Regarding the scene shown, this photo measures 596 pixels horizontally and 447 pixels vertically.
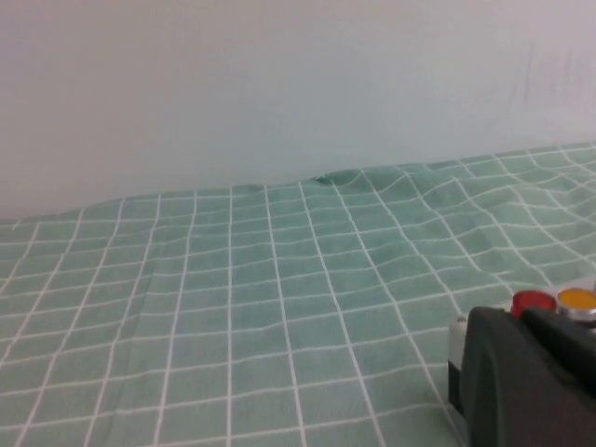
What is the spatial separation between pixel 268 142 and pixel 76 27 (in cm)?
26.8

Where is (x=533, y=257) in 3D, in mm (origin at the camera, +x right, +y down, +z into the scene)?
(227, 25, 536)

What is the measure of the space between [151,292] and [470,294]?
297 millimetres

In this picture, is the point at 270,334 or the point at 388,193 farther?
the point at 388,193

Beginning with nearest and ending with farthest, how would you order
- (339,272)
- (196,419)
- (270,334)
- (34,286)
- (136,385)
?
(196,419), (136,385), (270,334), (339,272), (34,286)

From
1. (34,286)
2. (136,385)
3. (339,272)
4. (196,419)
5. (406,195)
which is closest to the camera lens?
(196,419)

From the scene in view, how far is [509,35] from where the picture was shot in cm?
73.2

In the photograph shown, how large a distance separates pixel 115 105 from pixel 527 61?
1.763 feet

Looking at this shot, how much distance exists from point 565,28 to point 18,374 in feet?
2.43

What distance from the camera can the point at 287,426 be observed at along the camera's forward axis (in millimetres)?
372

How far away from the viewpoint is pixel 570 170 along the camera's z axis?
28.26 inches

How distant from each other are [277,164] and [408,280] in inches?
12.65

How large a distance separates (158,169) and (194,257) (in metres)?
0.20

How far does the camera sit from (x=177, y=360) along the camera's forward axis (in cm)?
45.0

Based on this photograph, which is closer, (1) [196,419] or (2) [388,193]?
(1) [196,419]

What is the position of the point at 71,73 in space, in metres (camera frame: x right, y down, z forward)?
(-0.269, -0.193, 0.696)

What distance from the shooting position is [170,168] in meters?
0.77

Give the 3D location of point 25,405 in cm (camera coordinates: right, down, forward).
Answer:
(-19.7, 13.0, 42.2)

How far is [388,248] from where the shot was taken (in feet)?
1.90

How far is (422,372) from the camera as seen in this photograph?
1.329 ft

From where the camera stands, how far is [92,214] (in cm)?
75.0

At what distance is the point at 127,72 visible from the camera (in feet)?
2.30

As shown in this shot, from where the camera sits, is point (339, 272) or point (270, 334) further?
point (339, 272)
